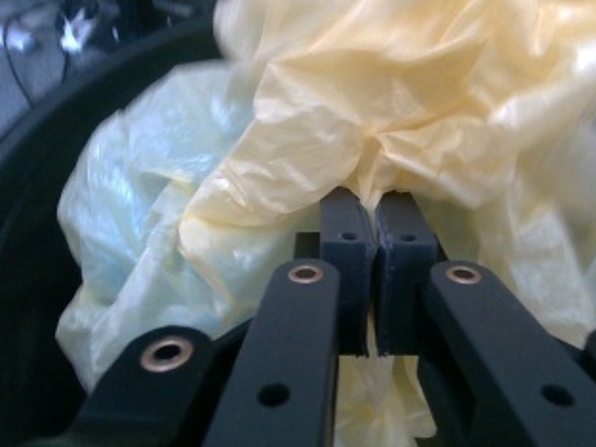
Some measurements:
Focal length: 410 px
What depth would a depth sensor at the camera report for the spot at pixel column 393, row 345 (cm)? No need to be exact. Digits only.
9
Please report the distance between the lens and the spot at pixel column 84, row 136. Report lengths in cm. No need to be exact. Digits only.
18
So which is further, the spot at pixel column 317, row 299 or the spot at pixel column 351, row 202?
spot at pixel column 351, row 202
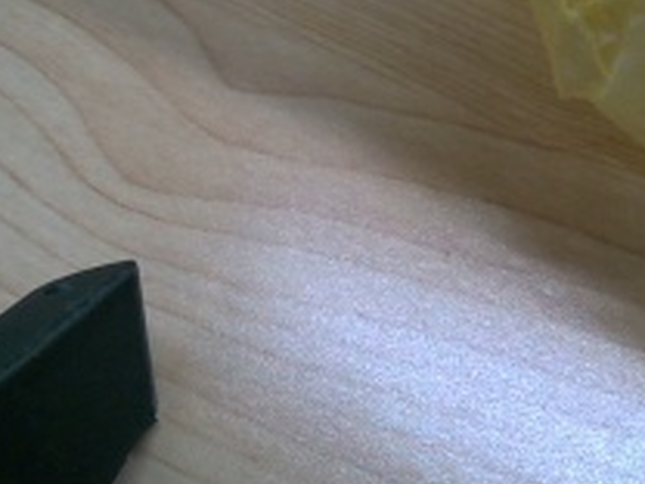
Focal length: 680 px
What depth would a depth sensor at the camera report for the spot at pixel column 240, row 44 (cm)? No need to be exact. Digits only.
13
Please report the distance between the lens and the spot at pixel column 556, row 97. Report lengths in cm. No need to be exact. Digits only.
12
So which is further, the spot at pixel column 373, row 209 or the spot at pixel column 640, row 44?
spot at pixel column 373, row 209
